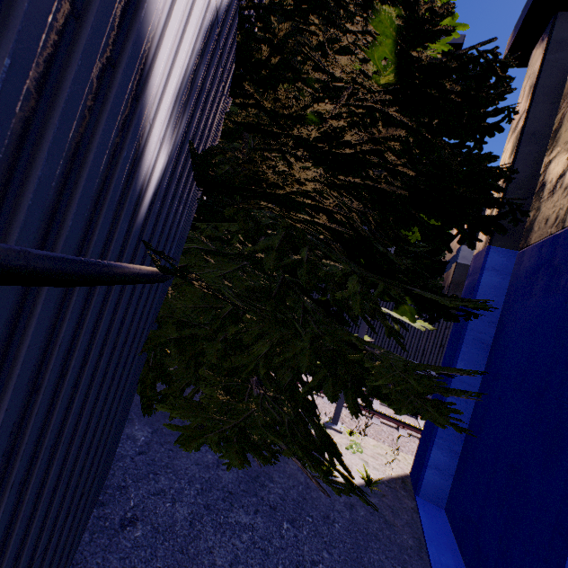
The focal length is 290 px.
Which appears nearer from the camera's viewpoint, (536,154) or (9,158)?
(9,158)

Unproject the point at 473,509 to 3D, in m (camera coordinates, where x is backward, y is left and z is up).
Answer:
(-4.32, -2.84, -3.38)

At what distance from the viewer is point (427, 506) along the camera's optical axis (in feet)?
17.2

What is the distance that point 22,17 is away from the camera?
0.73 metres

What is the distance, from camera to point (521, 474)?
346 cm

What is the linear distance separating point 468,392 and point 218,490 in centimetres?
360

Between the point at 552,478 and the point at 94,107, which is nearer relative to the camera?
the point at 94,107

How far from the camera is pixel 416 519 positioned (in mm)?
4874

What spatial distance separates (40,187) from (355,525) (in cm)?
546

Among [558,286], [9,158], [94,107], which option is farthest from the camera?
[558,286]

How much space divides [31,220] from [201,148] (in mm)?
1819

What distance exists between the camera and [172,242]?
248 centimetres

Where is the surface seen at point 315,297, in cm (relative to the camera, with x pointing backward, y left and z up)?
(-1404, -156, -63)

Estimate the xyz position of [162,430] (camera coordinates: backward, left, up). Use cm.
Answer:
(-511, 216, -260)

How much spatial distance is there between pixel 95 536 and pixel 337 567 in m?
2.76

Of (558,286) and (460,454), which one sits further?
(460,454)

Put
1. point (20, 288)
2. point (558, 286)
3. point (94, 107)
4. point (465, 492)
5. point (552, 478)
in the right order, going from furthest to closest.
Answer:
point (465, 492) → point (558, 286) → point (552, 478) → point (94, 107) → point (20, 288)

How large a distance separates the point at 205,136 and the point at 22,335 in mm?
2048

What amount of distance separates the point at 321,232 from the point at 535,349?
11.2 feet

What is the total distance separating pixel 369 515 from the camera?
460cm

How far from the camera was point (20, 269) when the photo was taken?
34.8 inches

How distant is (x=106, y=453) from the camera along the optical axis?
8.39 ft

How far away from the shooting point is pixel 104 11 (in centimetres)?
95
